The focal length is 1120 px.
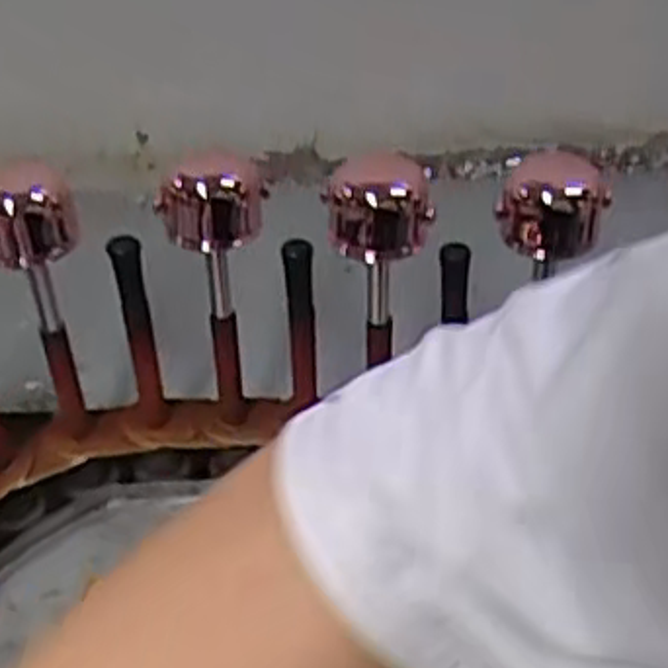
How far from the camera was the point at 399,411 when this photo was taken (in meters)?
0.265

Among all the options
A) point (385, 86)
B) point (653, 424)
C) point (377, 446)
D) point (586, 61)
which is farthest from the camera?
point (385, 86)

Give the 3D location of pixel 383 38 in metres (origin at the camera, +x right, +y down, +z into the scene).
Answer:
(0.041, -0.242, 0.922)

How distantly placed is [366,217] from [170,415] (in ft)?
0.722

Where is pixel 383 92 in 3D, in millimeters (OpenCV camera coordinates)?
(45, -218, 1015)

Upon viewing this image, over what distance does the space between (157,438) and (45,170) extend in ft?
1.232

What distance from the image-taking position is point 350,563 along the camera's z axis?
0.255m

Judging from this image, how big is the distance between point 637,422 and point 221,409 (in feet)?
1.911

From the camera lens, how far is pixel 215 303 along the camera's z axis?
0.703 m

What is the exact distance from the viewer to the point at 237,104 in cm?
104.9

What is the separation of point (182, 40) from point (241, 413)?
1.250ft

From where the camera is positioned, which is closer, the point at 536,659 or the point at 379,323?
the point at 536,659

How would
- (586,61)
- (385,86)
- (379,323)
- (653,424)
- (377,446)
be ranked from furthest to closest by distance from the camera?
(385,86)
(586,61)
(379,323)
(377,446)
(653,424)

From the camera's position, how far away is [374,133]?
1079 mm

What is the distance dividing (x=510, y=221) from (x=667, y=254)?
43.2 centimetres

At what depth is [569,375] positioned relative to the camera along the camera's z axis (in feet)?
0.752

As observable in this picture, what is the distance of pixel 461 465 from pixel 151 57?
844mm

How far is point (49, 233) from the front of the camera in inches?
25.77

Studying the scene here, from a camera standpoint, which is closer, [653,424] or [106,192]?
[653,424]

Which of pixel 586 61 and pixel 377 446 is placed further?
pixel 586 61

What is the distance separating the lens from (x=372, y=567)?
0.255m

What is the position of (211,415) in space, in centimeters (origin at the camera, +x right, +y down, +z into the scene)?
(-8.5, 5.6, 77.9)

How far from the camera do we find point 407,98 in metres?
1.022
